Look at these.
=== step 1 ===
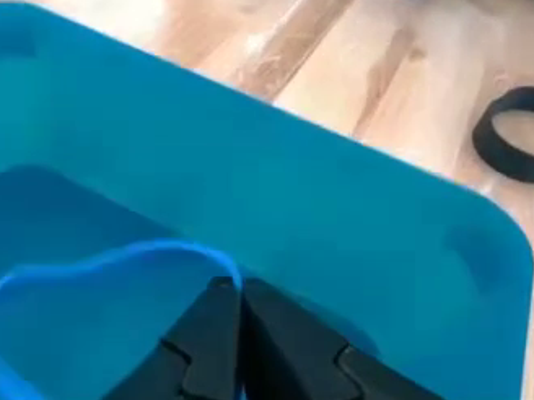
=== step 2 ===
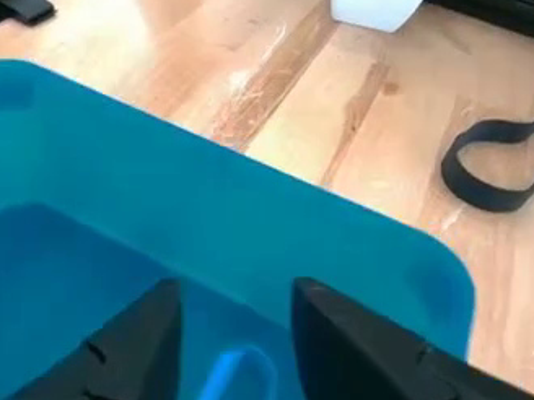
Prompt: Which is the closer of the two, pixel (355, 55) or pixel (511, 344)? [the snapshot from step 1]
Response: pixel (511, 344)

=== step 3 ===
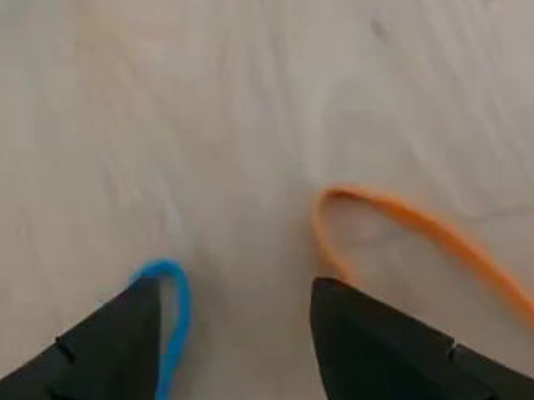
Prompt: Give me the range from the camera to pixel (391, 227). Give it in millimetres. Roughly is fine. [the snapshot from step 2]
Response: around 173 millimeters

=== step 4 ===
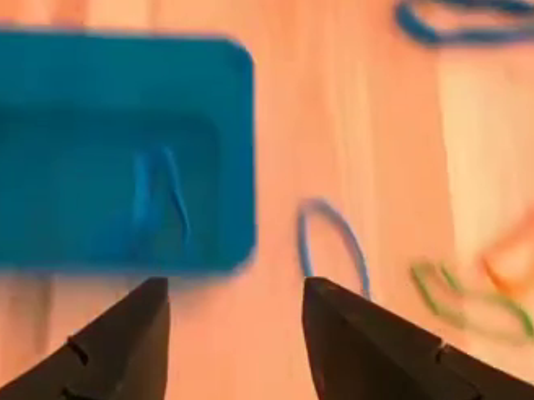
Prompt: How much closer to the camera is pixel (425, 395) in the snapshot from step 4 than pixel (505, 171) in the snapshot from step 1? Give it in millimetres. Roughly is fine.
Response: 208 millimeters

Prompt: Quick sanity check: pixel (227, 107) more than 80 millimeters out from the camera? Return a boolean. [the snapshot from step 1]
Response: true

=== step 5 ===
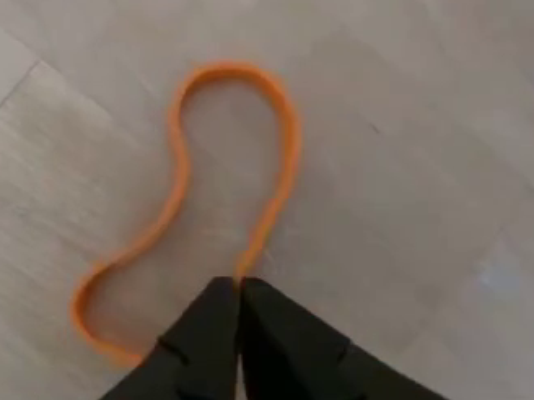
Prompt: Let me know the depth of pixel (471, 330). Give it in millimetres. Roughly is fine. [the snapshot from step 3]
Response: around 120 millimeters

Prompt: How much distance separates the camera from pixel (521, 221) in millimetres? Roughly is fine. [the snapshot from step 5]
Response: around 125 millimeters

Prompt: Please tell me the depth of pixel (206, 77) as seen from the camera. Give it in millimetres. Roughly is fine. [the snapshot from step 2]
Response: around 322 millimeters

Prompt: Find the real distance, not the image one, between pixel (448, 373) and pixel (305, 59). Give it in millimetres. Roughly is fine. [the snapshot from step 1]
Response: around 207 millimeters

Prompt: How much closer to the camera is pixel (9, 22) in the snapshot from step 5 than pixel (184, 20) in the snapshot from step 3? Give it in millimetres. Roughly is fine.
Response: 22 millimeters

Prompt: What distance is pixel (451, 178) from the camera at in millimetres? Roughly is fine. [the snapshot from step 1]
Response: around 265 millimeters

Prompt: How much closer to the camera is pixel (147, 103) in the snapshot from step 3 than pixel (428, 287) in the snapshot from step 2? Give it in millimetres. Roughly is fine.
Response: 42 millimeters

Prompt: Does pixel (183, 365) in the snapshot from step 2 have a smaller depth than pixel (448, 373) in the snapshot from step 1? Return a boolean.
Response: false

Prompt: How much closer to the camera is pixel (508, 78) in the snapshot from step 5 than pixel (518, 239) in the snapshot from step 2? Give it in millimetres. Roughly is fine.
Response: 156 millimeters

